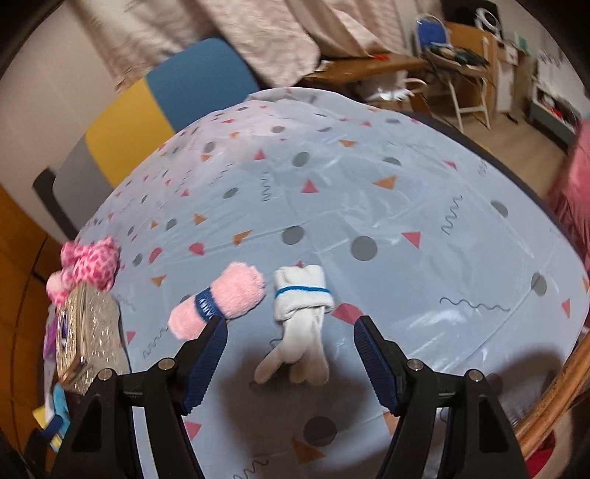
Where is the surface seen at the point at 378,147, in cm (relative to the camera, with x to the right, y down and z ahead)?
(15.1, -18.7, 33.0)

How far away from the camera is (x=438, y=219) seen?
0.23 meters

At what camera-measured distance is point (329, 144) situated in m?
0.36

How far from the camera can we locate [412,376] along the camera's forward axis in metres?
0.07

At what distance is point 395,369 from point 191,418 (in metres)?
0.25

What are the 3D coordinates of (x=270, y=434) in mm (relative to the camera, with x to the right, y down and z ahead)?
(-19, 172, 171)

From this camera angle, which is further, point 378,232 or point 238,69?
point 238,69

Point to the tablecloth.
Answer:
(423, 265)

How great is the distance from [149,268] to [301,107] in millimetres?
533

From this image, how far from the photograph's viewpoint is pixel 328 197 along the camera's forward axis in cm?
30.9

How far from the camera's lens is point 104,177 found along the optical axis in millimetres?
715

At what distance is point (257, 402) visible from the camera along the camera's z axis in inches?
7.67

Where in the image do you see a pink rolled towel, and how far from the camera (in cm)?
(221, 301), 23.6 cm

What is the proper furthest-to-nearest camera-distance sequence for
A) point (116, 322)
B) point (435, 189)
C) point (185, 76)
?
point (185, 76) → point (116, 322) → point (435, 189)

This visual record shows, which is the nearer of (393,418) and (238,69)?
(393,418)

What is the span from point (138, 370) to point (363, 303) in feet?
1.10

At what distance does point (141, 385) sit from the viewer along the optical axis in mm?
62

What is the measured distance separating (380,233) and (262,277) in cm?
15.2

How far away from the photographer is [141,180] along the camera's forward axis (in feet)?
1.99
